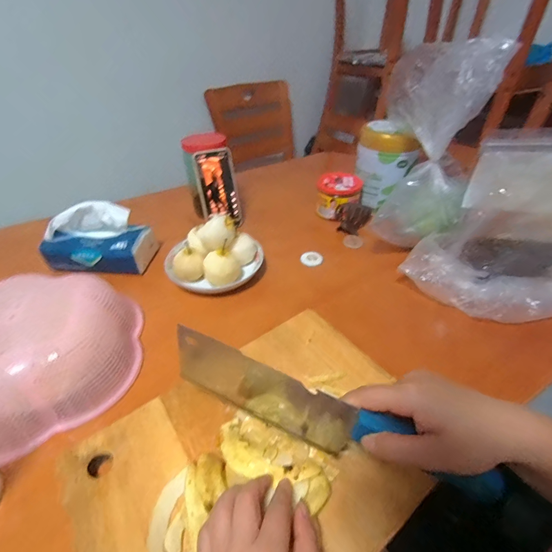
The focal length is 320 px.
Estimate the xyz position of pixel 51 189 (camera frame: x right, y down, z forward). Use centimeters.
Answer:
(-91.9, -35.5, 131.2)

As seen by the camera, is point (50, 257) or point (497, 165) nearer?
point (497, 165)

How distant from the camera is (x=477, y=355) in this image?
1.484 ft

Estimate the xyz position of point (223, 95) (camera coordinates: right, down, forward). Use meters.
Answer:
(-0.225, -0.766, 1.364)

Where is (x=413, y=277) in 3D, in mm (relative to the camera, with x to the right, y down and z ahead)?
(222, 2, 519)

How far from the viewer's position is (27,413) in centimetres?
35.4

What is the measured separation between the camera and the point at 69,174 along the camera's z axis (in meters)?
1.354

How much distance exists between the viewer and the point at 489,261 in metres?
0.509

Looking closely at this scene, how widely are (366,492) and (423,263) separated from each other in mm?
340

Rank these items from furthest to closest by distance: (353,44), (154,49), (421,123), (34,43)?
(353,44) → (154,49) → (34,43) → (421,123)

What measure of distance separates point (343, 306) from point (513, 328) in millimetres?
242

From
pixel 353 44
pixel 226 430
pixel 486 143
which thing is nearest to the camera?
pixel 226 430

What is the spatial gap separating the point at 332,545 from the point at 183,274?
0.408 metres

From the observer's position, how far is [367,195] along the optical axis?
2.392ft

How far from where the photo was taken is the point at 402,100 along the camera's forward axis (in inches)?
22.54

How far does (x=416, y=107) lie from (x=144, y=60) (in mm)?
1199

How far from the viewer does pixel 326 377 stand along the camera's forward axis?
1.296 ft

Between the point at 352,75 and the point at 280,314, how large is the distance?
1322 mm

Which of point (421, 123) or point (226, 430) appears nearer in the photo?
point (226, 430)

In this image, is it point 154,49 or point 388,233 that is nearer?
point 388,233

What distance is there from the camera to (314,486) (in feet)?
0.947

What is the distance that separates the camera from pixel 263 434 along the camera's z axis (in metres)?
0.348

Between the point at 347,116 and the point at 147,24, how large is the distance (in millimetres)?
897
